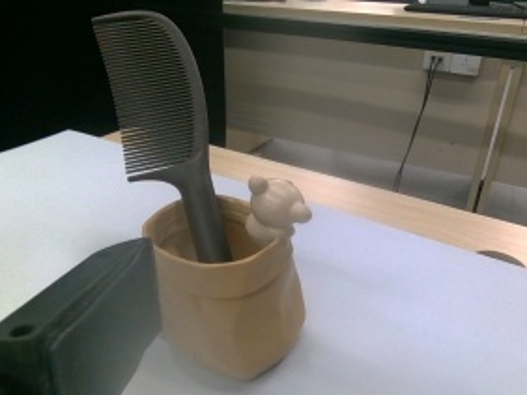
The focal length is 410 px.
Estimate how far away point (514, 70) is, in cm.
121.5
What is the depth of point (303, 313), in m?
0.240
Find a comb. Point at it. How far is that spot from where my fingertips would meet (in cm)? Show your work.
Where the fingertips would meet: at (346, 255), depth ~ 11.2 cm
Comb: at (146, 53), depth ~ 23.5 cm
Forward = object depth - fingertip depth = 23.5 - 11.2 = 12.3 cm
Right of the fingertips ~ -10.7 cm
Down from the fingertips ~ -10.8 cm
Distance = sqrt(forward**2 + right**2 + down**2) = sqrt(12.3**2 + (-10.7)**2 + (-10.8)**2) = 19.6 cm
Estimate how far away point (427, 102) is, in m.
1.376
